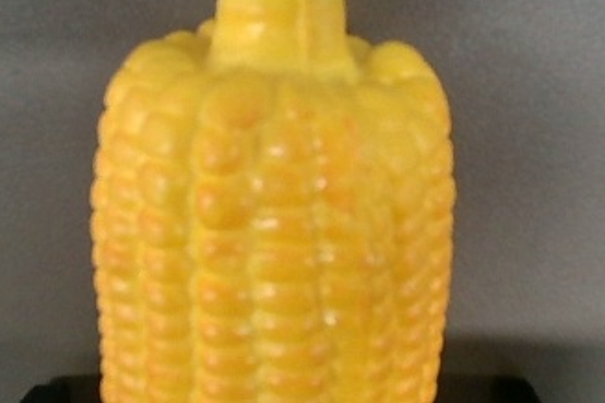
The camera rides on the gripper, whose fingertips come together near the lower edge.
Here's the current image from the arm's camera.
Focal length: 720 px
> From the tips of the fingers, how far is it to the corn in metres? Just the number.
0.087
